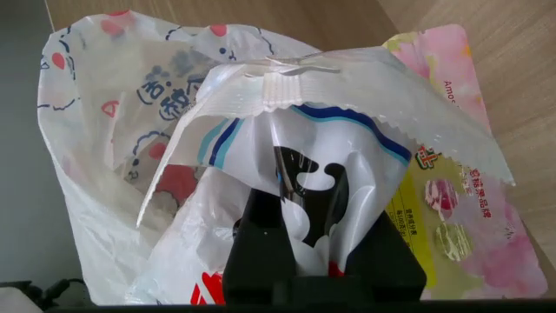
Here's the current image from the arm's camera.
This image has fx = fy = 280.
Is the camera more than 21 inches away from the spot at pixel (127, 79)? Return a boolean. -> False
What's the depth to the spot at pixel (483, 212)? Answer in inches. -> 6.6 inches from the camera.
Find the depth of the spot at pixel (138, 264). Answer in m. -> About 0.156 meters.
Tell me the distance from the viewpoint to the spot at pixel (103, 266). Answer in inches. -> Roughly 6.3 inches from the viewpoint.
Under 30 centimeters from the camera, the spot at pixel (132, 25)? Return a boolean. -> True
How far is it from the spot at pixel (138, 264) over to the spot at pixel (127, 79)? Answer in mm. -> 160 millimeters or so.
